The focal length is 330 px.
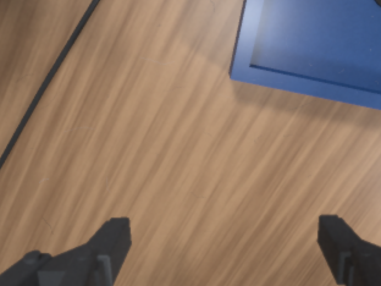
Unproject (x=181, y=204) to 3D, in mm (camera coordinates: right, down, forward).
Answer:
(-4, 39, 215)

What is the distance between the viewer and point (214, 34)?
0.179 m

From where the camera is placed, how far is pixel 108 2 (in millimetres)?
179

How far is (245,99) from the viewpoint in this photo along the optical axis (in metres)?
0.189

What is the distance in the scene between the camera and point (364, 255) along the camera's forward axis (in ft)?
0.309

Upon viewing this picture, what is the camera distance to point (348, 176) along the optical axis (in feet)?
0.656

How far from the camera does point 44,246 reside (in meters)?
0.231

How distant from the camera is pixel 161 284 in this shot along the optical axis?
0.235 metres

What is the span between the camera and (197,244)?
22.4cm

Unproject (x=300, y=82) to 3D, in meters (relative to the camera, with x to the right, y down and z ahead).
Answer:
(0.056, -0.030, 0.160)

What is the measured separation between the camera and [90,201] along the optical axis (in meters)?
0.218
